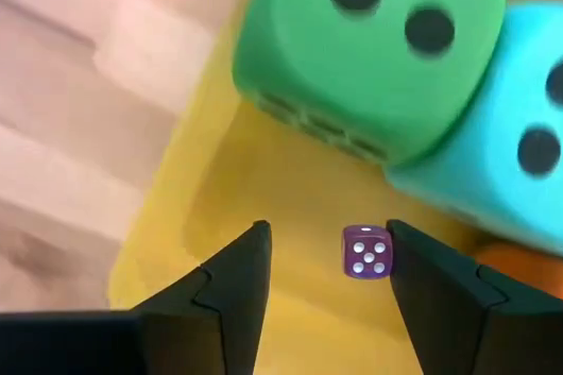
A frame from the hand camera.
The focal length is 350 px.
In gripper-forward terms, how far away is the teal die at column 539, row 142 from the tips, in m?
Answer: About 0.020 m
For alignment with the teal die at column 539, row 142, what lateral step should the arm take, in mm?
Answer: Right 70 mm
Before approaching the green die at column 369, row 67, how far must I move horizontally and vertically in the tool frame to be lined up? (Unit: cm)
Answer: Right 1.0 cm, then up 5.1 cm
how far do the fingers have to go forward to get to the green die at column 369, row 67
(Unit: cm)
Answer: About 1.9 cm
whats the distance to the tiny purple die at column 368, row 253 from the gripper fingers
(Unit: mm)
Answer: About 14 mm
